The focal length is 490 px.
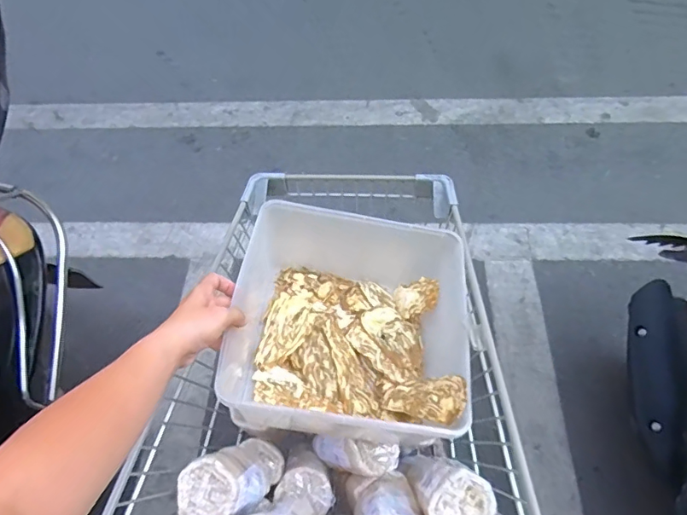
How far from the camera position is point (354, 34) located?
2427 millimetres

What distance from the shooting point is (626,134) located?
1.993 meters

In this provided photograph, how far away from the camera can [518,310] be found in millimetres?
1644

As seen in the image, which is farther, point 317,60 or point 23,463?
point 317,60

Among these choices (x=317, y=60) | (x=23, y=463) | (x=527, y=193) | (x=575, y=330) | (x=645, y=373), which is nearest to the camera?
(x=23, y=463)

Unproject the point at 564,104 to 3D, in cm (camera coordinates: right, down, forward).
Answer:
(93.9, -65.1, 207.7)

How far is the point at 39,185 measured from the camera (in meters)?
2.074

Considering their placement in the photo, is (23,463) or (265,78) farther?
(265,78)

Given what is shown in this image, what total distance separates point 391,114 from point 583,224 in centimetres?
89.5

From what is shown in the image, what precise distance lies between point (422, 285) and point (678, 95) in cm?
202.6

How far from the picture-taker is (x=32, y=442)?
376mm

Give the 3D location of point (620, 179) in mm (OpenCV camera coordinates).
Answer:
(1068, -301, 1888)

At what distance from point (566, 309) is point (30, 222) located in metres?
1.653

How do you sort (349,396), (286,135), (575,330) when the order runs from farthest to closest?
(286,135) > (575,330) > (349,396)

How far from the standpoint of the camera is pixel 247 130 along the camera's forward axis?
2.135 m

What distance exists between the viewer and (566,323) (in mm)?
1704

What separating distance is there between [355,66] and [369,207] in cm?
174.1

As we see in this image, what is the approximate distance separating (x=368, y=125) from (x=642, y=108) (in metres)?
1.151

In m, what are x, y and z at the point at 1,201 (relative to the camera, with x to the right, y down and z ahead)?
(-0.812, -0.133, 1.161)

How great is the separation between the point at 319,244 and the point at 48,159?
1.829 meters

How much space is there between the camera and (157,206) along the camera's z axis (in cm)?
199.8

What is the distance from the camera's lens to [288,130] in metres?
2.129
